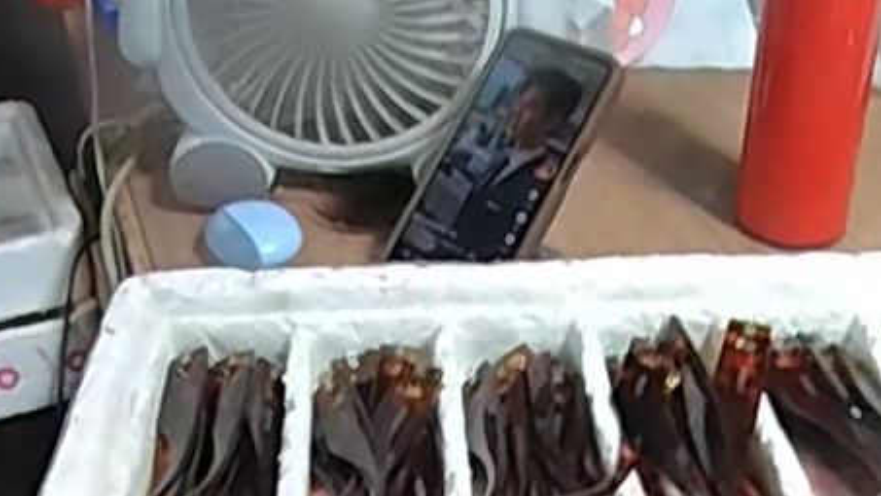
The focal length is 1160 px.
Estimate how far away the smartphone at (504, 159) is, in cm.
62.4
